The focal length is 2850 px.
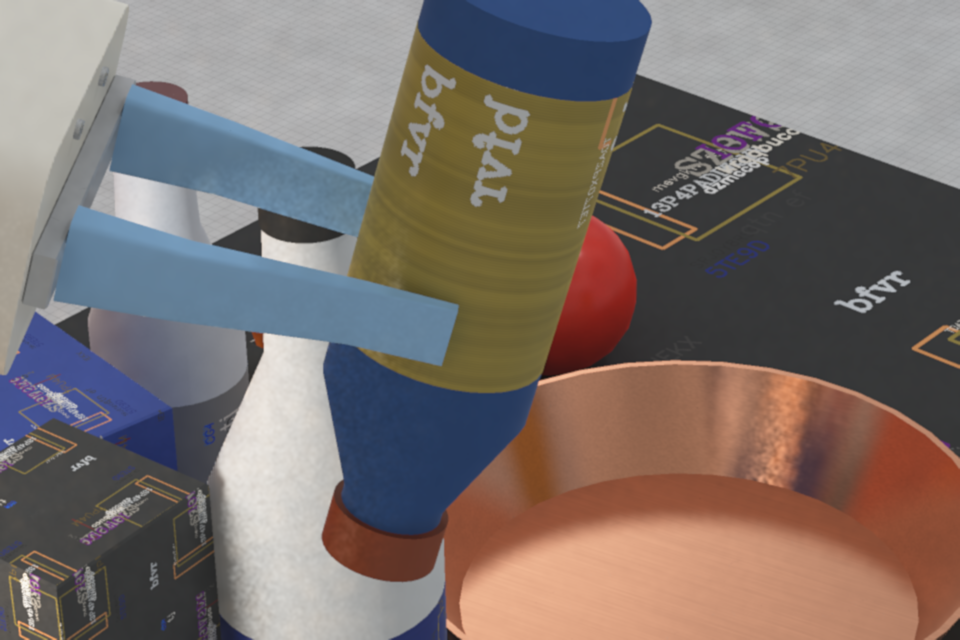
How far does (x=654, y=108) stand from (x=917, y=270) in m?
0.218

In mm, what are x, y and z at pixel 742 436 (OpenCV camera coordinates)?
(114, 51, 1235)

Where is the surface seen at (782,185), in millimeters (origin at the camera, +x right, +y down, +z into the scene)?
(157, -70, 1475)

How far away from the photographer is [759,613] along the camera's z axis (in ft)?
3.776

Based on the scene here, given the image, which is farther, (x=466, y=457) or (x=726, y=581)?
(x=726, y=581)

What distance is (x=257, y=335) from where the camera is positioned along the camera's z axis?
4.244 ft

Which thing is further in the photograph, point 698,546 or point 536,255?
point 698,546

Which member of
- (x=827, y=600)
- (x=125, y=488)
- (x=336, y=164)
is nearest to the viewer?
(x=336, y=164)

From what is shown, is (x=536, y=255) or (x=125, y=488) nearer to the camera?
(x=536, y=255)

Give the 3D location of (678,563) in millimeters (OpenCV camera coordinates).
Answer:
(82, 101, 1182)

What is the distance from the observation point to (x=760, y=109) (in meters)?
2.899

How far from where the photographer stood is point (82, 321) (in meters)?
1.369

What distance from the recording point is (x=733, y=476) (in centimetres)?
123.6

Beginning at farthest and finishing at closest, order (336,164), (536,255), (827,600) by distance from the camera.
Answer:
(827,600) → (336,164) → (536,255)

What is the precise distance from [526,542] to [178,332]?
20.2 centimetres

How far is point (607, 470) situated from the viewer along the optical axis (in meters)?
1.236

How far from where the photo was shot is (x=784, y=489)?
1.227m

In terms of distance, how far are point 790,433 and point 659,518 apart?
0.070m

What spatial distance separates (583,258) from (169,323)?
26.5cm

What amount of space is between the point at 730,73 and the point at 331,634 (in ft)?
7.001

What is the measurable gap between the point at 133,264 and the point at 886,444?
0.611 meters

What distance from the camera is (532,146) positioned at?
2.125ft

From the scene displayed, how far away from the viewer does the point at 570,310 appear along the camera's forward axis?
1.274 meters
